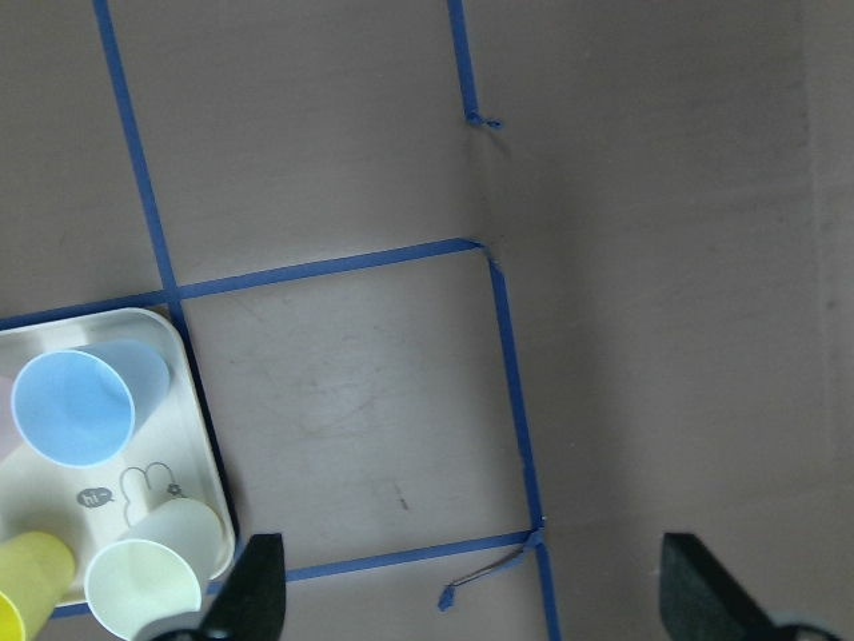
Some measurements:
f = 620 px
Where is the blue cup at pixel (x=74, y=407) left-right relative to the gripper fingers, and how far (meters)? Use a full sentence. Lining my fingers up with the blue cup at pixel (x=74, y=407) takes a sideways move of 0.265 m to the left.
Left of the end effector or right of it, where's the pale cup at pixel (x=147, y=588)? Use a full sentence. For alignment with the pale cup at pixel (x=147, y=588), the direction of travel is left.
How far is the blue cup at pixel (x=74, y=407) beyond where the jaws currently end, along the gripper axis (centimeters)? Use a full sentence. The blue cup at pixel (x=74, y=407) lies ahead of the gripper tips, along the gripper axis, by 27.0 cm.
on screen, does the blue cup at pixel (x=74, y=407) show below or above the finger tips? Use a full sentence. The blue cup at pixel (x=74, y=407) appears above the finger tips in the image.
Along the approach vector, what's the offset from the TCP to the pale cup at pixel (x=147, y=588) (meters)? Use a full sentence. Along where the gripper points, the separation between its tips and the pale cup at pixel (x=147, y=588) is 0.279 m.
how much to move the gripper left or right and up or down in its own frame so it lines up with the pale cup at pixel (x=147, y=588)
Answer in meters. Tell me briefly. Shift 0.225 m to the left and 0.172 m down.
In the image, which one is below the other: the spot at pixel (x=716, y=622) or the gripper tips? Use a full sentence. The spot at pixel (x=716, y=622) appears below the gripper tips in the image.
